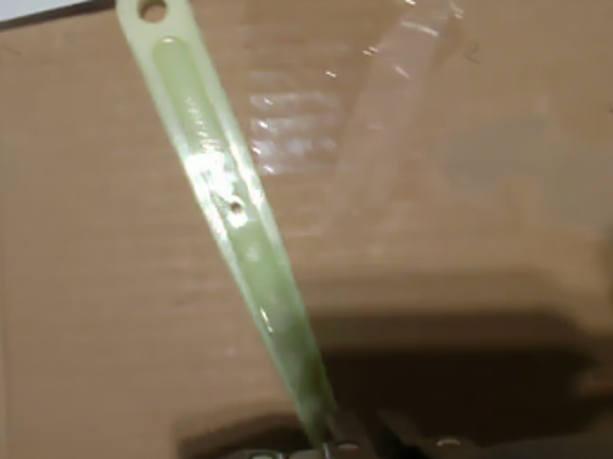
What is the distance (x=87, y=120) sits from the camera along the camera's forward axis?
11.12 inches

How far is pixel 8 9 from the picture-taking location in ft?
0.931

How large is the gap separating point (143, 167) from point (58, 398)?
8.5 cm

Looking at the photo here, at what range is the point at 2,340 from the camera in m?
0.276

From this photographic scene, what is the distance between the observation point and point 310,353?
0.909 ft

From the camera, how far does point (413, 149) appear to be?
28.4 cm

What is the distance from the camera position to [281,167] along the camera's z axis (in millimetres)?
281

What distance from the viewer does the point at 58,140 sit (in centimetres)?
28.1

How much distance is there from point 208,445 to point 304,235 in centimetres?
7.9

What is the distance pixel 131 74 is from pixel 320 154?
73 mm

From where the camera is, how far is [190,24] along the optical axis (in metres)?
0.282

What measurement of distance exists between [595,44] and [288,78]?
0.107 m

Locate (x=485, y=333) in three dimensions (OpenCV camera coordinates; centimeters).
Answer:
(6.0, 3.5, 28.1)

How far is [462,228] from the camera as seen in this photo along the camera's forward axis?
0.929 ft

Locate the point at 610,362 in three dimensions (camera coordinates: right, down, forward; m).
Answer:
(0.101, 0.044, 0.284)

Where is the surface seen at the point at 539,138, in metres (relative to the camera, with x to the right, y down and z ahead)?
(0.078, -0.031, 0.287)

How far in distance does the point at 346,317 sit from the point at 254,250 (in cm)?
3.9
